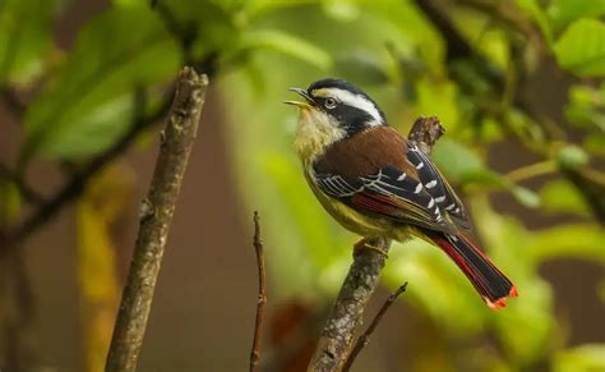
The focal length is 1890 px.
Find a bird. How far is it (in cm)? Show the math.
Position in the image: (384, 180)
Opposite edges: (290, 88), (507, 298)
Size in pixels = √((507 - 290)² + (298 - 88)²) = 302 px
Physical size ≈ 11.6 cm
Depth = focal length · physical size / size in pixels = 1890 · 11.6 / 302 = 72.6 cm
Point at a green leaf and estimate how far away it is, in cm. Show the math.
Position in the image: (100, 85)
Opposite edges: (27, 159), (157, 18)
Size in pixels = √((157 - 27)² + (159 - 18)²) = 192 px
Physical size ≈ 10.5 cm
Depth = focal length · physical size / size in pixels = 1890 · 10.5 / 192 = 103.4 cm
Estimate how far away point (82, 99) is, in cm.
103.4
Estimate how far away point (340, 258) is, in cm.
107.9
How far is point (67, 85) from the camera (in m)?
1.029
